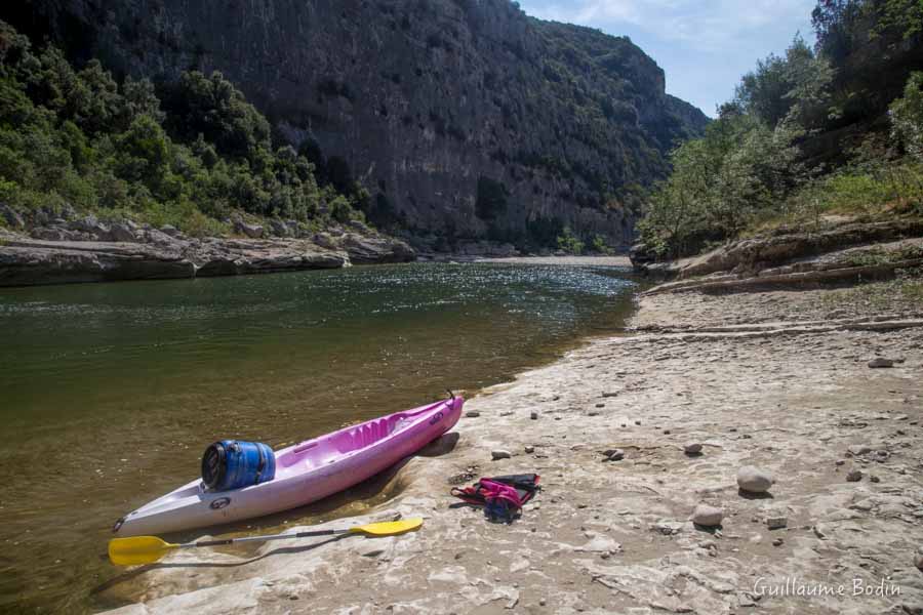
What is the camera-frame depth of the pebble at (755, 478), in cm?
368.4
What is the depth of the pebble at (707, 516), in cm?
332.0
